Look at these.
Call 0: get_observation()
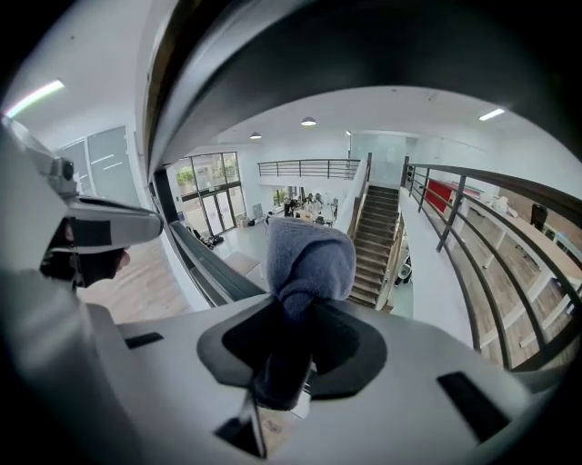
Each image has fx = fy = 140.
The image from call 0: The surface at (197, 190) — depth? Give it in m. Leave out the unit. 6.59
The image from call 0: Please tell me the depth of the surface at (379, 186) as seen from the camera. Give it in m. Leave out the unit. 4.95
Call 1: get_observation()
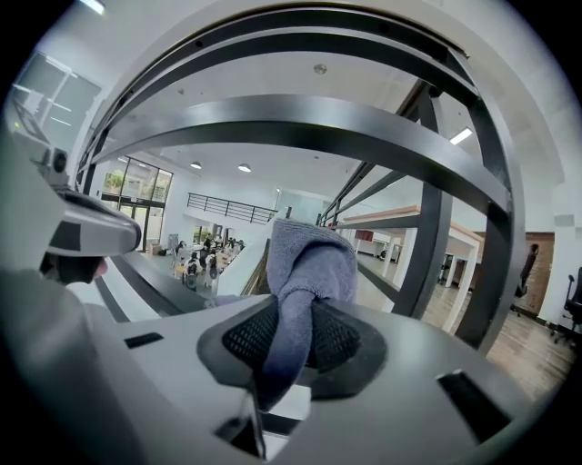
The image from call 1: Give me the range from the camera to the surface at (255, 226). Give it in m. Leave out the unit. 6.90
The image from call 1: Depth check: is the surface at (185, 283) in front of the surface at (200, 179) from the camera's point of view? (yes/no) Yes.
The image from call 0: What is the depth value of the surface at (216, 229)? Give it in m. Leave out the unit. 8.10
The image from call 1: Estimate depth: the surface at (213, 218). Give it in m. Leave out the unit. 7.25
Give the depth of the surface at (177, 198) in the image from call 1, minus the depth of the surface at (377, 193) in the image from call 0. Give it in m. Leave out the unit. 2.12
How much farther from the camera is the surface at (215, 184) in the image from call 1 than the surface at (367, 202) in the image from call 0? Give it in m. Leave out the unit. 2.73
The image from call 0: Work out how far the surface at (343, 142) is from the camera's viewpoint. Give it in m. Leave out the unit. 5.46
